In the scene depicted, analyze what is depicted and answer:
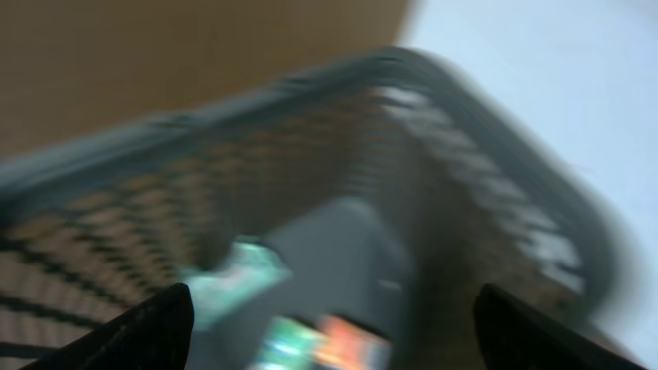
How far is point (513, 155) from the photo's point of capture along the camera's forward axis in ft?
1.043

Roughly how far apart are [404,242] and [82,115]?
43.0 centimetres

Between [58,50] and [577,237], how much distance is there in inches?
19.70

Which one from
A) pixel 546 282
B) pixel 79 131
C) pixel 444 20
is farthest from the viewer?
pixel 444 20

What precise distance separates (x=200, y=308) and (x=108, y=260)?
0.411 ft

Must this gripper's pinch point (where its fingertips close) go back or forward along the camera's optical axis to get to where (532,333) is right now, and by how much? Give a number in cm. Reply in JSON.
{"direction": "back", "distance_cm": 2.8}

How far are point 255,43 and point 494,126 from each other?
30.7 centimetres

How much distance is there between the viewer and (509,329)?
7.4 cm

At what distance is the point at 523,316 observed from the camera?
0.072 m

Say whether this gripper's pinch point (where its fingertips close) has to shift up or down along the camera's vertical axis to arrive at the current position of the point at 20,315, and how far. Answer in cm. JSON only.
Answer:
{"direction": "down", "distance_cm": 6.0}

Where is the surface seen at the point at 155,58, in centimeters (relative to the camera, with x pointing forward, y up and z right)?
(36.6, 14.1, -19.4)

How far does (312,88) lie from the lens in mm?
312

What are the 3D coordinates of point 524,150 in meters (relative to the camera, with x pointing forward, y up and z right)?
(0.315, 0.033, 0.184)

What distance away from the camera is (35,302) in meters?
0.252

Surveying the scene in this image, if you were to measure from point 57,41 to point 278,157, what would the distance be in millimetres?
226

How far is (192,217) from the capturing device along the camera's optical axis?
341mm

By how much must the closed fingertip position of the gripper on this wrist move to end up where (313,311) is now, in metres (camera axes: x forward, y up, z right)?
(0.336, -0.129, -0.022)

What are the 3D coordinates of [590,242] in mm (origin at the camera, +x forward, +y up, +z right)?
(280, -48, 220)

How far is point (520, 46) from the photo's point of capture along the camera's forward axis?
1.489 feet

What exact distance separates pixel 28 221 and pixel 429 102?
0.362 metres

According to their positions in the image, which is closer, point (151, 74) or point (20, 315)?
point (20, 315)

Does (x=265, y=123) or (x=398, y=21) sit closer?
(x=265, y=123)

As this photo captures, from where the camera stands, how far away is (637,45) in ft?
1.171

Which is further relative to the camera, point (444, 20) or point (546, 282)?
point (444, 20)

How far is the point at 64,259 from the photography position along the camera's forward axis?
0.892 feet

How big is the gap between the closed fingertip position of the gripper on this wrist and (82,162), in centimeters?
22.7

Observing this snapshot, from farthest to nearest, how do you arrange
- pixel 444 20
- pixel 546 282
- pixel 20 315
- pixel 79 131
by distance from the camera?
pixel 444 20 → pixel 79 131 → pixel 546 282 → pixel 20 315
